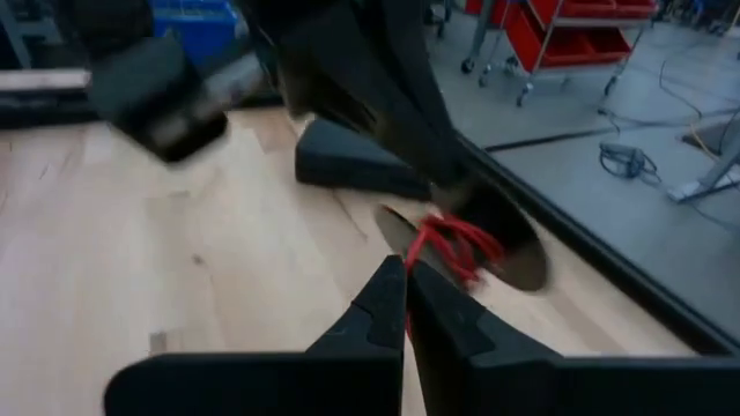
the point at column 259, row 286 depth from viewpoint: 28.5 cm.
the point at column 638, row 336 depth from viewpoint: 29.0 cm.
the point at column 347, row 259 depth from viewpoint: 31.8 cm.
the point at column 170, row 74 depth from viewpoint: 12.3 cm.
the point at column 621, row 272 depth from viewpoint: 32.5 cm.
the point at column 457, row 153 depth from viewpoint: 14.6 cm.
